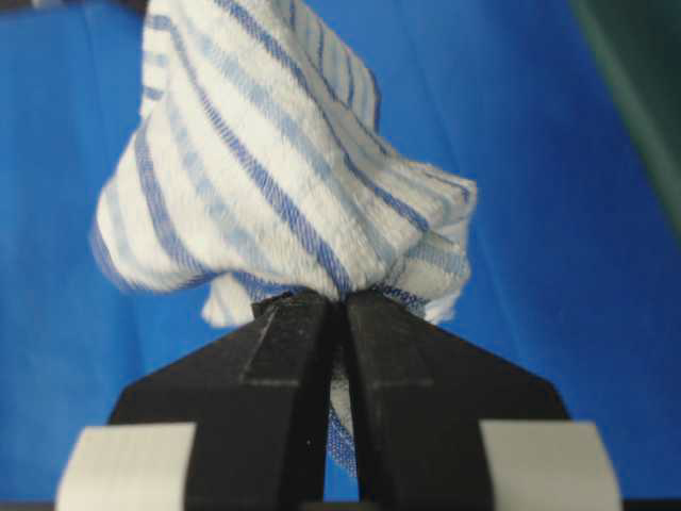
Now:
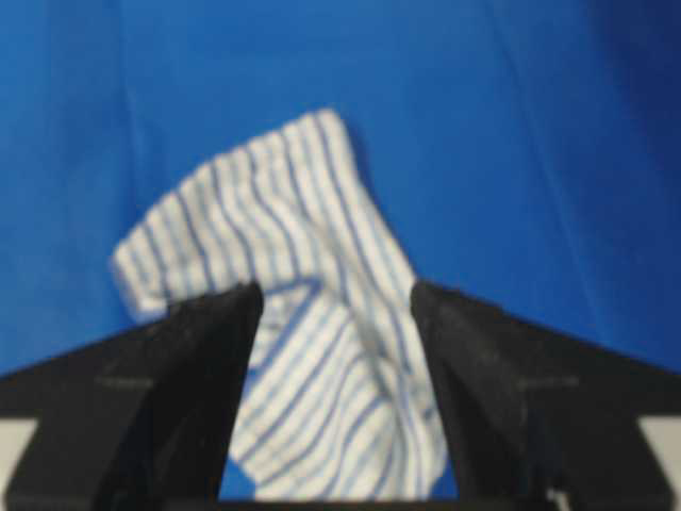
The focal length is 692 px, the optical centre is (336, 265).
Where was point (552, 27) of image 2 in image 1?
[480, 111]
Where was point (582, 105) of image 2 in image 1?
[508, 182]
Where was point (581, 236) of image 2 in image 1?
[511, 300]
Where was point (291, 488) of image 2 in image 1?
out of view
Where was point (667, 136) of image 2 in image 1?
[580, 206]
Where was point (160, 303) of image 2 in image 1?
hidden
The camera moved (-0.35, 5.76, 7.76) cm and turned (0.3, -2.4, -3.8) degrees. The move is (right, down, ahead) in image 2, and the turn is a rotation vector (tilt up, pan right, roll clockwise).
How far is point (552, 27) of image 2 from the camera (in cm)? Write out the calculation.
In image 1: (480, 111)
Lens distortion: small
Corrected for the turn = (480, 111) rotated by (-0.3, 2.4, 3.8) degrees = (520, 124)
Parallax in y = 124 - 27 = 97 px
Pixels from centre = 124 - 265 = -141 px
Depth = (focal length * move down - pixels from centre * move ahead) / parallax = (692 * 5.76 - (-141) * 7.76) / 97 = (3985.92 - (-1094.16)) / 97 = 5080.08 / 97 = 52.4 cm
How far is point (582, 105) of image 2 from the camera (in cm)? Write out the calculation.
In image 1: (508, 182)
Lens distortion: small
Corrected for the turn = (508, 182) rotated by (-0.3, 2.4, 3.8) degrees = (544, 197)
Parallax in y = 197 - 105 = 92 px
Pixels from centre = 197 - 265 = -68 px
Depth = (focal length * move down - pixels from centre * move ahead) / parallax = (692 * 5.76 - (-68) * 7.76) / 92 = (3985.92 - (-527.68)) / 92 = 4513.6 / 92 = 49.1 cm
